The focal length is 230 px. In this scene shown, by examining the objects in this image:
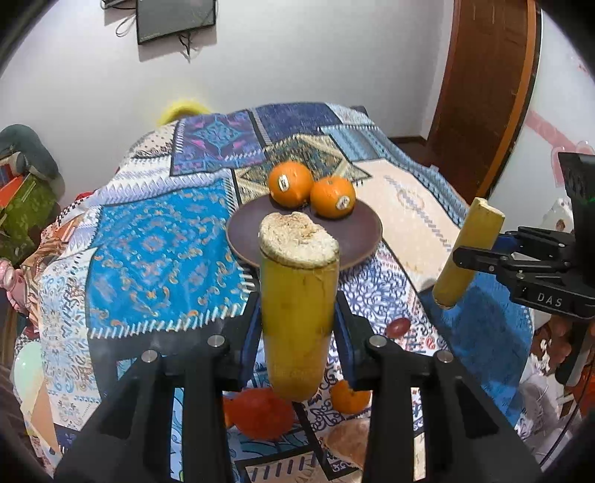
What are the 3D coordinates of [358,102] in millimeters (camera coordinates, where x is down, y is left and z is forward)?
(-988, -433, 1402)

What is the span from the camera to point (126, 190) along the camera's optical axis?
1.089 feet

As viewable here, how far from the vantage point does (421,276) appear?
0.837ft

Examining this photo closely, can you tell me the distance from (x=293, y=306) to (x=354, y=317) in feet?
0.092

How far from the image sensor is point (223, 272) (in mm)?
240

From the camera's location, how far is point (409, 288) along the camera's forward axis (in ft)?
0.787

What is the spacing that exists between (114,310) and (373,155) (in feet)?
1.780

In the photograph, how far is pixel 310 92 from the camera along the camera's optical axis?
1224 millimetres

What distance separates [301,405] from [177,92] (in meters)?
1.333

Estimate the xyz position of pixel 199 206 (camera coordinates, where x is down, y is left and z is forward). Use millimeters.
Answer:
(-51, 154, 329)

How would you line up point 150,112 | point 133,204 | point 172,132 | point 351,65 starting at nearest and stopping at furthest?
point 133,204 < point 172,132 < point 150,112 < point 351,65

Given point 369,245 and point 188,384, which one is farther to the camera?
point 369,245

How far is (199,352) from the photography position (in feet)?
0.218

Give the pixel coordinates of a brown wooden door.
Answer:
(487, 88)

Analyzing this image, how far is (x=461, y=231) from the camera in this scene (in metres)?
0.157

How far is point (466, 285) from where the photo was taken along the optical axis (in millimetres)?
166

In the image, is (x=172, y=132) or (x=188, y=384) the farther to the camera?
(x=172, y=132)

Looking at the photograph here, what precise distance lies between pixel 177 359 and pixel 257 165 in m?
0.410
